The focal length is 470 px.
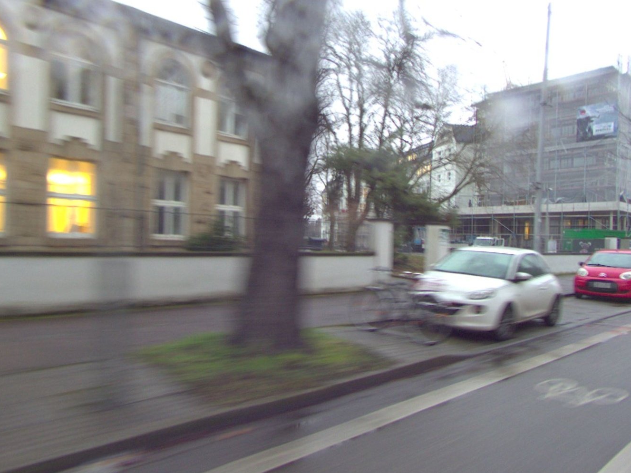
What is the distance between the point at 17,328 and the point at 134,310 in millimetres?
1982

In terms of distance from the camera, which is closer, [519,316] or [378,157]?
[519,316]

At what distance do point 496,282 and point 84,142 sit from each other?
37.9 feet

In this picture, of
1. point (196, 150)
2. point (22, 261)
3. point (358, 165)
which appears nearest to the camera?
point (22, 261)

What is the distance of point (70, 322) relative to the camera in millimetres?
7160

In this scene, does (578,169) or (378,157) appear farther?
(578,169)

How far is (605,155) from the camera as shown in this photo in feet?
185

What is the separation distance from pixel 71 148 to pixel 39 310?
7.29m

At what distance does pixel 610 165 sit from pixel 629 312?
50.6 metres

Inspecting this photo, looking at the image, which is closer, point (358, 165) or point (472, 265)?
point (472, 265)

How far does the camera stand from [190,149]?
15860 millimetres

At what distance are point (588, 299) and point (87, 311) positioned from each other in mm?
13054

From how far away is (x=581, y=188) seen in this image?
58.3 meters

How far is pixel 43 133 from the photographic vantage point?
41.3ft

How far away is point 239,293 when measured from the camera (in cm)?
540

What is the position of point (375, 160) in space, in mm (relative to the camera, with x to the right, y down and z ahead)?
(2671, -3305, 21699)

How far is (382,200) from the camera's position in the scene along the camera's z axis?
20.5 meters

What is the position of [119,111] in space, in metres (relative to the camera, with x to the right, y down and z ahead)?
(-1.68, -1.03, 3.93)

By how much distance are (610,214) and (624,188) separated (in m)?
3.72

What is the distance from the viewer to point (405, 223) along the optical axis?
19748mm

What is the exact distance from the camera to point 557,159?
192 feet

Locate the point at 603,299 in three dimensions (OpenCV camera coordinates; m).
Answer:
(8.11, 1.71, 14.00)

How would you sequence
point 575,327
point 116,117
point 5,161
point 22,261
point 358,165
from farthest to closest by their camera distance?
point 358,165 > point 5,161 > point 575,327 > point 22,261 > point 116,117
